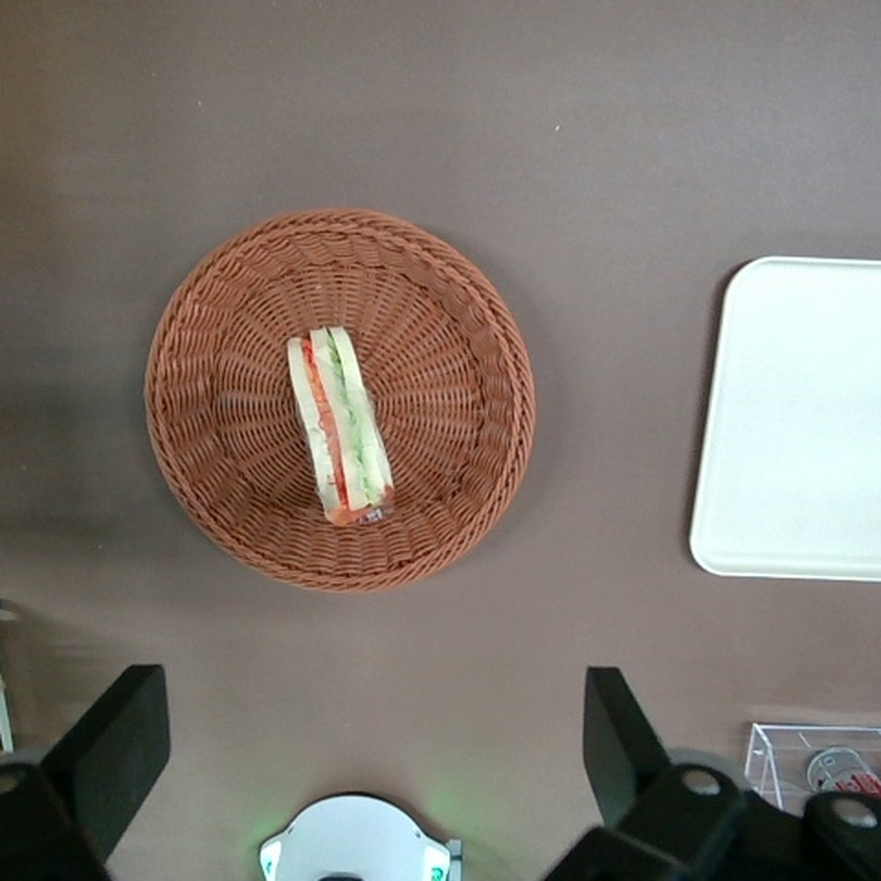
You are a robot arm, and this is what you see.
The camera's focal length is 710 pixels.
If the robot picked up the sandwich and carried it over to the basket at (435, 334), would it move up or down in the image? Up.
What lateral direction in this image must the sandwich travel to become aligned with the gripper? Right.
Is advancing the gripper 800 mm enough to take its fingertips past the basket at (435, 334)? Yep.
